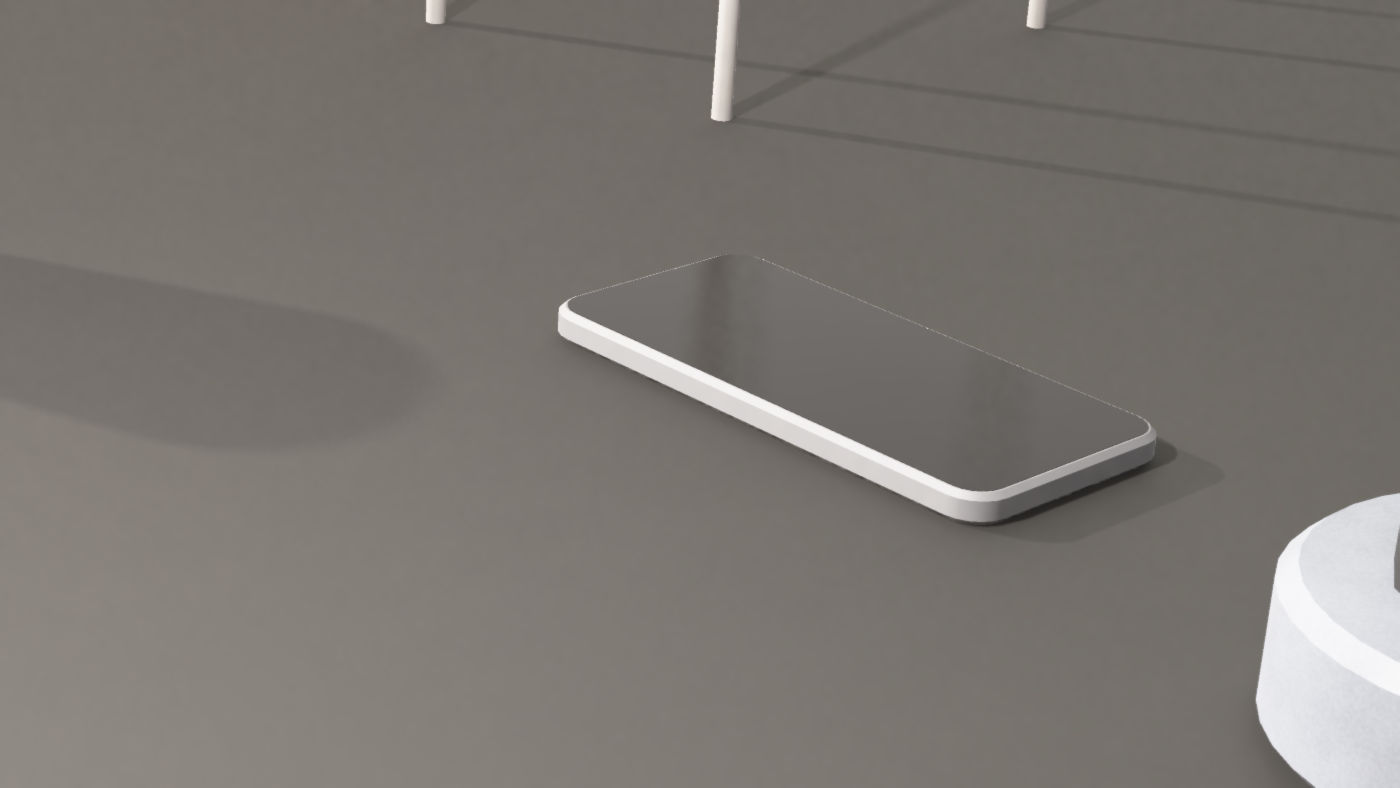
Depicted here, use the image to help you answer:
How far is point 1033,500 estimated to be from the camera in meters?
0.717

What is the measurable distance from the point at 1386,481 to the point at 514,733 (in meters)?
0.244

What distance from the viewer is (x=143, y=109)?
3.074ft

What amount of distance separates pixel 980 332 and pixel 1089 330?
29 millimetres

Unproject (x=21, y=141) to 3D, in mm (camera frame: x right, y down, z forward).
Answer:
(-192, -72, 904)

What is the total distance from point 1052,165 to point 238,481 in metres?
0.328

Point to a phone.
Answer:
(860, 387)

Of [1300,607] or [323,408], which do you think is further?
[323,408]

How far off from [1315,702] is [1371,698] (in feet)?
0.052

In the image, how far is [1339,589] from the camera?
612 mm

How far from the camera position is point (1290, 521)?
724 mm

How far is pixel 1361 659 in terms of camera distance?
590mm

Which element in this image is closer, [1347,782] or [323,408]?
[1347,782]

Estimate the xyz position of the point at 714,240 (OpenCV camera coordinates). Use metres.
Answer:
(0.004, -0.042, 0.867)

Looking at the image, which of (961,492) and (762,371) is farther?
(762,371)

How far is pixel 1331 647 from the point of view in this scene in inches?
23.46

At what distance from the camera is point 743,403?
75.0 centimetres

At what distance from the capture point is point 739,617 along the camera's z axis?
66.1 centimetres
